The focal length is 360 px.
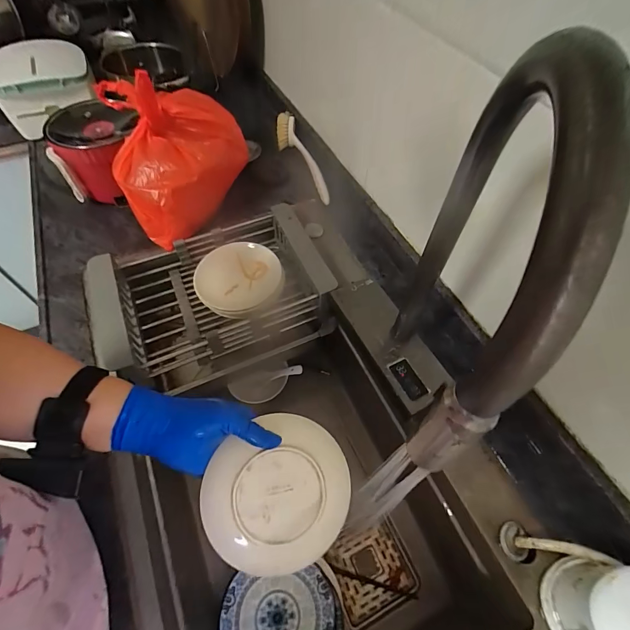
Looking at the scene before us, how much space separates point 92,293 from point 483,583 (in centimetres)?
75.9

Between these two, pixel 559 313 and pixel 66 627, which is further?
pixel 66 627

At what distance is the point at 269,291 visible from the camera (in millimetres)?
627

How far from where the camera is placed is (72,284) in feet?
2.019

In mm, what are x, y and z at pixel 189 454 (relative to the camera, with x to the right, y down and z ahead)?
(-123, 136, 356)

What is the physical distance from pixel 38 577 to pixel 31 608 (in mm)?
19

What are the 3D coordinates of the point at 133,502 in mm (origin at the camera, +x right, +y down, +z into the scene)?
(-227, 233, 457)

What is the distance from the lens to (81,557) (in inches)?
13.43

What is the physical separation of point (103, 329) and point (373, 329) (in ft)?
1.375

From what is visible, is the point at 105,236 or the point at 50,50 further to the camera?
the point at 50,50

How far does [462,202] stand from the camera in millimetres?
331

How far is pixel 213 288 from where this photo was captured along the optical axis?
0.612 m

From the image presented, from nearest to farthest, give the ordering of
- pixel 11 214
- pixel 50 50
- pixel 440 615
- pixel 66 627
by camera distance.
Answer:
pixel 66 627, pixel 440 615, pixel 50 50, pixel 11 214

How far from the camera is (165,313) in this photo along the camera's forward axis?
2.153ft

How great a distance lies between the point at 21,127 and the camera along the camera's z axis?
0.823 m

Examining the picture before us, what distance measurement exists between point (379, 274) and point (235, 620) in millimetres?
572

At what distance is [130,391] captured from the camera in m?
0.355

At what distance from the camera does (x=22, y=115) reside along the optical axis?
795 mm

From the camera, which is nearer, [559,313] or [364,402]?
[559,313]

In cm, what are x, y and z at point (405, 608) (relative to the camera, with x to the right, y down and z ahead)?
(13.9, 44.7, 55.5)

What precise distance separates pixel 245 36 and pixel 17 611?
44.11 inches

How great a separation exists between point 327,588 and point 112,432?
0.412 meters

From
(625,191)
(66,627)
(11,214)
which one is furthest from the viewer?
(11,214)
